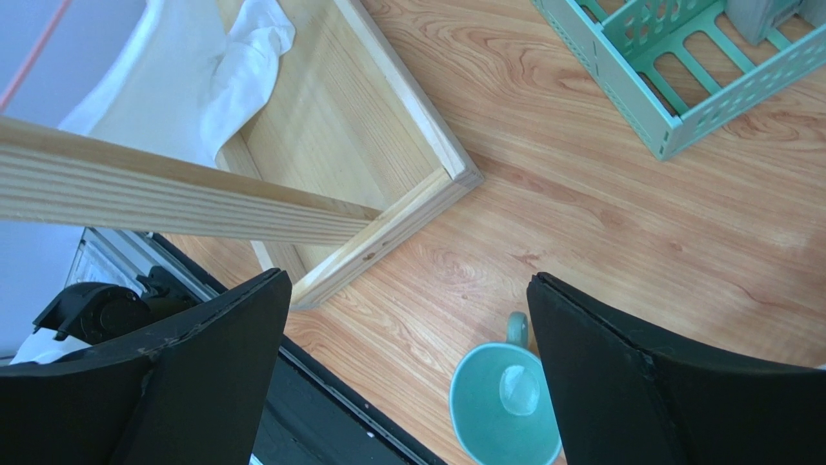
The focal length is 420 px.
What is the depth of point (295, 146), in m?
0.494
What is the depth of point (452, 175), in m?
0.348
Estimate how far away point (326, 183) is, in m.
0.468
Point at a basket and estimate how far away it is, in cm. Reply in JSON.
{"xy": [655, 18], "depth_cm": 29.4}
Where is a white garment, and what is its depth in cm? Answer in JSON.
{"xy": [184, 88], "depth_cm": 52.6}
